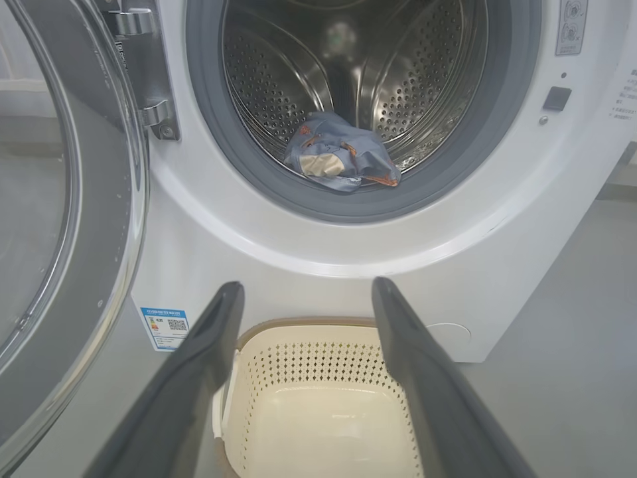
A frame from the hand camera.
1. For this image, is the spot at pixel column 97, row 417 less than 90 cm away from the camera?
yes
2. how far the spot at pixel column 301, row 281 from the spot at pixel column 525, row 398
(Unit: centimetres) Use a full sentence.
From the spot at pixel column 301, row 281 to the spot at pixel column 525, row 398 it is 43.9 cm.
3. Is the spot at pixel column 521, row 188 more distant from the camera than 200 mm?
yes
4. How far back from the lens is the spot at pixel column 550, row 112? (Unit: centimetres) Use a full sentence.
From the viewpoint of this photo, the spot at pixel column 550, row 112 is 31.9 cm away.
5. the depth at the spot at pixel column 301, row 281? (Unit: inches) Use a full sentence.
The camera is separated from the spot at pixel column 301, row 281 by 17.3 in.
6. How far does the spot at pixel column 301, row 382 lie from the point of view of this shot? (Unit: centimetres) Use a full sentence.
The depth of the spot at pixel column 301, row 382 is 53.1 cm.
